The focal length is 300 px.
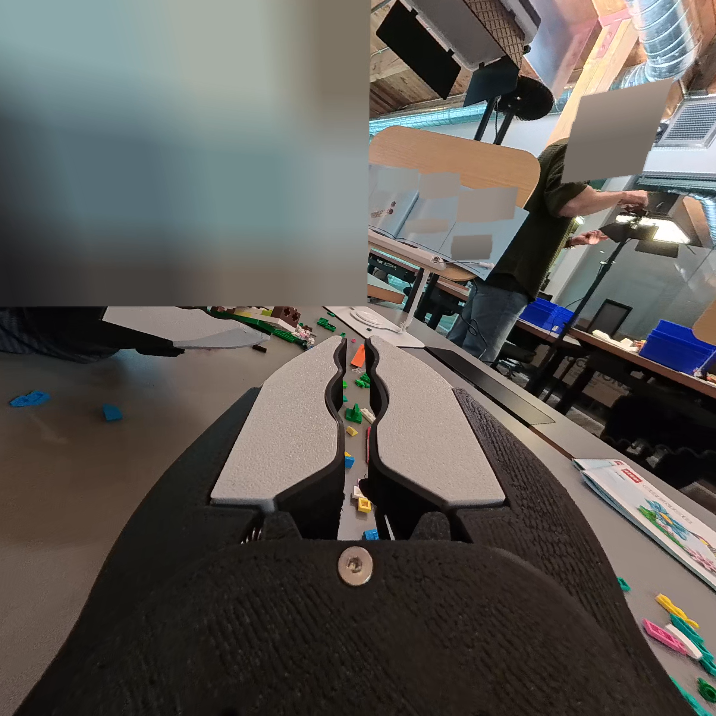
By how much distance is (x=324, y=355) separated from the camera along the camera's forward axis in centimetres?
10.9

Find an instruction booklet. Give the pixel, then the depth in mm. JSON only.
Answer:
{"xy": [650, 515], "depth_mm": 324}

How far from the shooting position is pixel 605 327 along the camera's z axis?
2222 millimetres

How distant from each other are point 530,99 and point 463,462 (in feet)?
8.155

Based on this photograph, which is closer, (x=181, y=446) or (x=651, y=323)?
(x=181, y=446)

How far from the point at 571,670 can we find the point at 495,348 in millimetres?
1727

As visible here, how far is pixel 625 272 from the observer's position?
3.124 meters

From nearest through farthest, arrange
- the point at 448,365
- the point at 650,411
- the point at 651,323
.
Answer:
1. the point at 448,365
2. the point at 650,411
3. the point at 651,323

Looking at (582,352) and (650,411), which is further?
(582,352)

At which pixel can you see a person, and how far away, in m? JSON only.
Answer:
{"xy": [534, 240], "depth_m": 1.411}

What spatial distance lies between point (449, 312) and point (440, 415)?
8.931 feet

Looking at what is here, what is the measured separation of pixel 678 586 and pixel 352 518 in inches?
11.32

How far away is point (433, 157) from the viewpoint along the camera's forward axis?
22.06 inches

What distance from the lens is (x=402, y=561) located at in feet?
0.163

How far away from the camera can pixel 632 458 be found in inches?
51.03

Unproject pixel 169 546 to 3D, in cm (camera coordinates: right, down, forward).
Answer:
(-3.4, 3.5, 5.5)

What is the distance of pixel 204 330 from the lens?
18.2 cm

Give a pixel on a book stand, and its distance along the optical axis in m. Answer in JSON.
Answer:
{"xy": [489, 158], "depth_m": 0.518}

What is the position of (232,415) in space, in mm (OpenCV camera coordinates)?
(-35, 16, 83)

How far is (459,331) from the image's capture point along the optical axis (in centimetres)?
173.1
